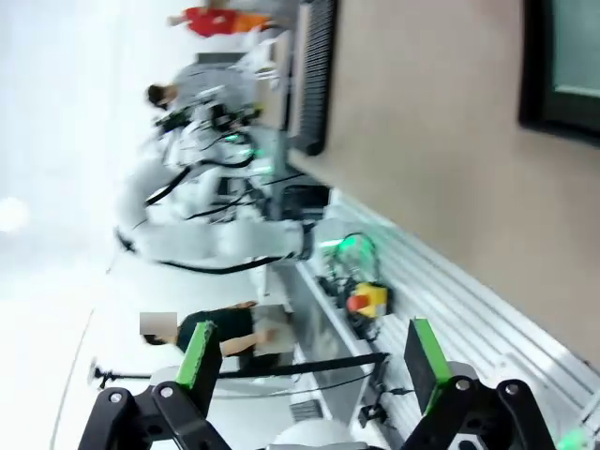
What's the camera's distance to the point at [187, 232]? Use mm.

958

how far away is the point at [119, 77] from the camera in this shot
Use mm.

4010

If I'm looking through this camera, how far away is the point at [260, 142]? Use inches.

92.9

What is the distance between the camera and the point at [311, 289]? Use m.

1.225

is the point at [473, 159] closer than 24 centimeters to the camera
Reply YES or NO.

NO

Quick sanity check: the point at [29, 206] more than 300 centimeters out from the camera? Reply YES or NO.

YES

